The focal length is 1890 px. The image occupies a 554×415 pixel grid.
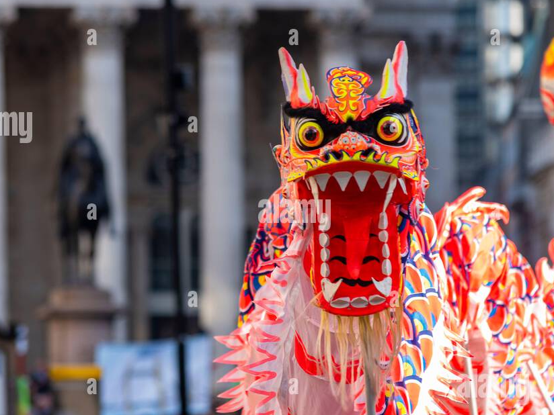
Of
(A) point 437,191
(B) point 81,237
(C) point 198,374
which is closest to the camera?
(C) point 198,374

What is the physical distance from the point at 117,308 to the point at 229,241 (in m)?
20.4

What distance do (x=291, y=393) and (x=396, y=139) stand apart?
123 cm

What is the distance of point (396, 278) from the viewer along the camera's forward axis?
5.59m

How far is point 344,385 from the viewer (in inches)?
234

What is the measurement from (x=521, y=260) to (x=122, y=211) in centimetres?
5244

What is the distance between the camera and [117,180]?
58.6 meters

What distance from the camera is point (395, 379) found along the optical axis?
5968 millimetres

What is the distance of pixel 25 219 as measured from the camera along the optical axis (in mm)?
63866

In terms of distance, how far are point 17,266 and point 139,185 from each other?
4.97 m

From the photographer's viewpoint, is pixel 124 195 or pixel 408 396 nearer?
pixel 408 396

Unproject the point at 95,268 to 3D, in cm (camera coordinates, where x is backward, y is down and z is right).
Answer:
(-5709, 185, -546)

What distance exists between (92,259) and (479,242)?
3087 centimetres

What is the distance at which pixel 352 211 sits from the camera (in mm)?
5440

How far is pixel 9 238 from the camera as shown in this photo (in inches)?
2504

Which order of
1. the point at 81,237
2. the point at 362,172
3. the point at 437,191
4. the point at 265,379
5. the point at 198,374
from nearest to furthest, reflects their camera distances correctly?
the point at 362,172
the point at 265,379
the point at 198,374
the point at 81,237
the point at 437,191

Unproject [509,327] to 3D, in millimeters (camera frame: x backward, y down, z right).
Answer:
(-7239, 460, 890)

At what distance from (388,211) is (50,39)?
5964cm

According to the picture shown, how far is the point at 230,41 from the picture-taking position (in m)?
58.6

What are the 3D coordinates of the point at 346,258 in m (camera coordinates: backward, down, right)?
(-5.52, 0.15, 0.20)

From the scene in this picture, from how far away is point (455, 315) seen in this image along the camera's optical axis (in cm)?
656

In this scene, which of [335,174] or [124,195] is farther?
[124,195]

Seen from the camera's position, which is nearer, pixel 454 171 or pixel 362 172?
pixel 362 172
